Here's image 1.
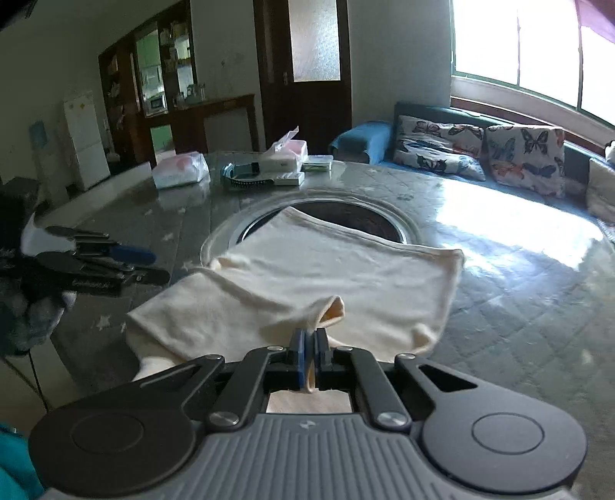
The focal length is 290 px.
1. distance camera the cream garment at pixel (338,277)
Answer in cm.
32.9 centimetres
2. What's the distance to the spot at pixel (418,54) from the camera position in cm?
155.5 centimetres
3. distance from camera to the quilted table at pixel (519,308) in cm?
26.2 centimetres
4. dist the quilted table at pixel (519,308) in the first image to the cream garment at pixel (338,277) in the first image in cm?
22.3 centimetres
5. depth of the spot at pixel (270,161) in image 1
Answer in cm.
58.3 centimetres
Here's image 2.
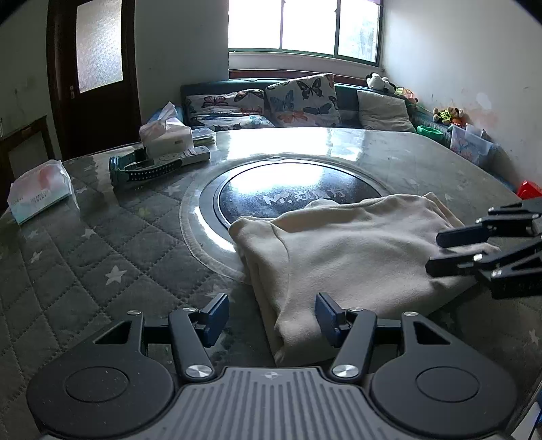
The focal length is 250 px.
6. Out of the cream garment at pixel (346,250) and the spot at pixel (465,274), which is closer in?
The spot at pixel (465,274)
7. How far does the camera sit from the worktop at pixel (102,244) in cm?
23.5 centimetres
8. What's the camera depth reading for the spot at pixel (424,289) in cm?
16.4 centimetres
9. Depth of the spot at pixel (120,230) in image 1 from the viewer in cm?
47.2 centimetres
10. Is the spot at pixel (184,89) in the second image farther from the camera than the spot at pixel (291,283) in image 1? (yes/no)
Yes
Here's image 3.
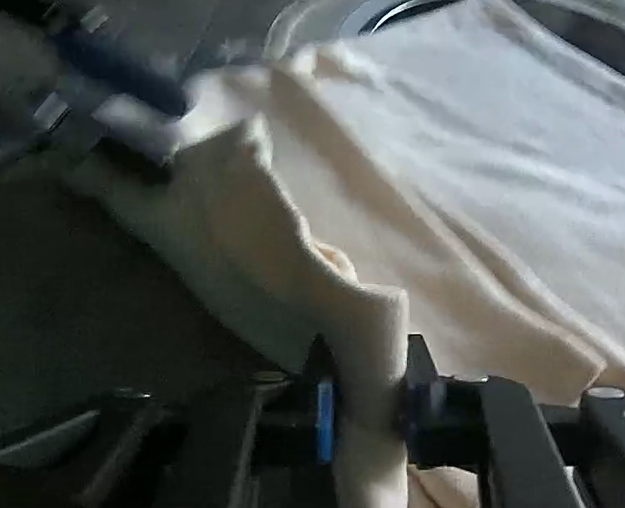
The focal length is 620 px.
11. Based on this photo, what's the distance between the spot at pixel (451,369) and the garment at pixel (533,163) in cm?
12.9 centimetres
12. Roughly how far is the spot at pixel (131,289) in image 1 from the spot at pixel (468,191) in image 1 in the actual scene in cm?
64.3 centimetres
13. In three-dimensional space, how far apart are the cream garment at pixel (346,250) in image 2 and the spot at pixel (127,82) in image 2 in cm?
243.5 centimetres
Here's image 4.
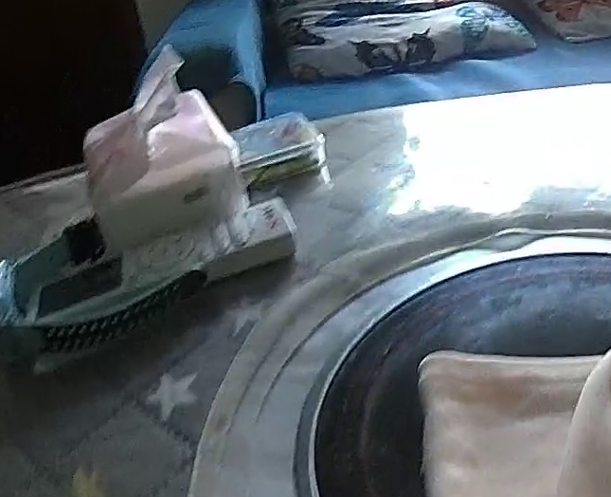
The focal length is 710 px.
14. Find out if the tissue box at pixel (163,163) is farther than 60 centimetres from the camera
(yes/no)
No
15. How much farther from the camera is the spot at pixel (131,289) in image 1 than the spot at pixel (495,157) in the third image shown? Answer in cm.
5.0 centimetres
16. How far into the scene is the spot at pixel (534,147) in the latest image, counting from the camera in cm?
45.1 centimetres
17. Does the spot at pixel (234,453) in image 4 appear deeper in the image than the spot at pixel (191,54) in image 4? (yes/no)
No
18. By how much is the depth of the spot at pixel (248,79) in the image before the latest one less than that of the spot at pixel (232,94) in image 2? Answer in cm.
142.1 centimetres
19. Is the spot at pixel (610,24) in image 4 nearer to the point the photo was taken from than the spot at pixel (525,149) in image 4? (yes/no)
No
